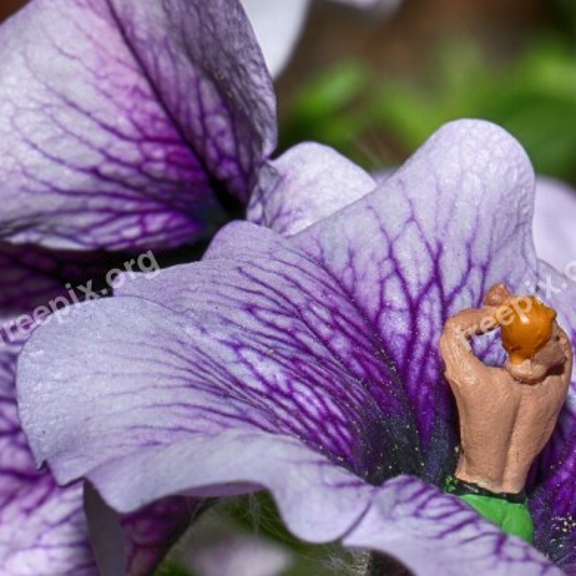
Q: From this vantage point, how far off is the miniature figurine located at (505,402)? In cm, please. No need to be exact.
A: I'd say 14 centimeters.
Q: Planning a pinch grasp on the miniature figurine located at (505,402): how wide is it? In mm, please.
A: Looks like 6 millimeters.
